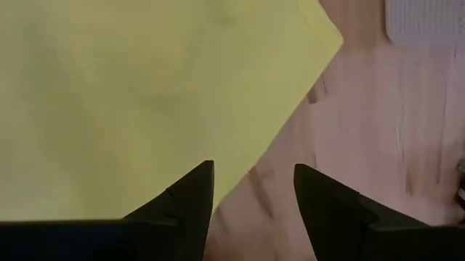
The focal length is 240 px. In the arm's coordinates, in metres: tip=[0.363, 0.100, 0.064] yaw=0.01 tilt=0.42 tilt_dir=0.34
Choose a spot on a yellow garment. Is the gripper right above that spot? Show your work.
Yellow garment: pixel (152, 86)
Going straight down, the gripper lands at: (211, 137)
Offset right in the image ~ -0.039 m
Offset up in the image ~ 0.037 m
Image right, in the arm's axes = (cos(yaw), sin(yaw)) = (cos(0.01), sin(0.01)) = (1.000, 0.010)
Image up, in the arm's axes = (-sin(yaw), cos(yaw)) = (-0.010, 1.000)
Move = offset right * image right + offset up * image up = -0.039 * (1.000, 0.010) + 0.037 * (-0.010, 1.000) = (-0.039, 0.037) m
Target = tip + move = (0.363, 0.100) + (-0.039, 0.037) = (0.324, 0.137) m
Distance to move = sqrt((-0.039)**2 + 0.037**2) = 0.054 m
Lined up (within 0.02 m)? 0.054 >= 0.02, so no
